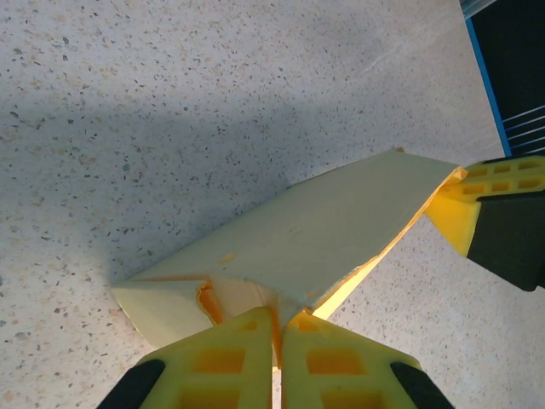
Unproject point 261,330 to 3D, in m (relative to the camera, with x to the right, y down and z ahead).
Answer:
(-0.003, 0.029, 0.076)

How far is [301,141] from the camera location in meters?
0.297

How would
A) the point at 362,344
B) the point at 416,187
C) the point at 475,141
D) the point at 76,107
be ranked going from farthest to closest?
1. the point at 475,141
2. the point at 76,107
3. the point at 416,187
4. the point at 362,344

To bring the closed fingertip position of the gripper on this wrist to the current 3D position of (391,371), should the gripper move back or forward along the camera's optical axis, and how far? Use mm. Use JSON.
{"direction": "back", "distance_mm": 33}

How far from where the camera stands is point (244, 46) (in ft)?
0.928

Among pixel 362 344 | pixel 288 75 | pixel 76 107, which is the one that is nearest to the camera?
pixel 362 344

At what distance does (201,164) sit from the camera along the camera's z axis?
23.4 centimetres

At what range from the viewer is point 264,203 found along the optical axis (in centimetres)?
25.4

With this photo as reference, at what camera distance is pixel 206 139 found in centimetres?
24.1

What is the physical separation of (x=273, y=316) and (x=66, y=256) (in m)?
0.143

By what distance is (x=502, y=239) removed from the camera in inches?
6.38

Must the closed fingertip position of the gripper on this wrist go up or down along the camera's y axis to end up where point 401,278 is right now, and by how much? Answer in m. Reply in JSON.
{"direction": "down", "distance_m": 0.041}

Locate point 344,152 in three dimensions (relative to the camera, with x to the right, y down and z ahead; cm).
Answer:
(7.1, -5.1, 32.9)

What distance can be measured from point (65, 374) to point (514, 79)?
80.3cm

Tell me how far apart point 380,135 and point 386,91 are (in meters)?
0.070

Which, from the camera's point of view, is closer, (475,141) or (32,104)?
(32,104)

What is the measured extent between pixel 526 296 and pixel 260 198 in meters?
0.499

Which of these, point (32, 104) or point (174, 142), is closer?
point (32, 104)

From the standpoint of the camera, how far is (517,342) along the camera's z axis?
45.4 centimetres

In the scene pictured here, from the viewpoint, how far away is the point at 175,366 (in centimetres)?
6.2

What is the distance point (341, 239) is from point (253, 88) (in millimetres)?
196

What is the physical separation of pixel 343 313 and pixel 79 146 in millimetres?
231

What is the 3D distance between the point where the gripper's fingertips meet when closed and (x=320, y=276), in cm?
1.9

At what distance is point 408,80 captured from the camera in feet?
1.452

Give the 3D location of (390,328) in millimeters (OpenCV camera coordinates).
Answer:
(111, 117, 310)

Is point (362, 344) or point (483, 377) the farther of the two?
point (483, 377)

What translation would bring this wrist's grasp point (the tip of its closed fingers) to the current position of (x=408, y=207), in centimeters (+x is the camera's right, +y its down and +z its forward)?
(5.4, -3.3, 4.3)
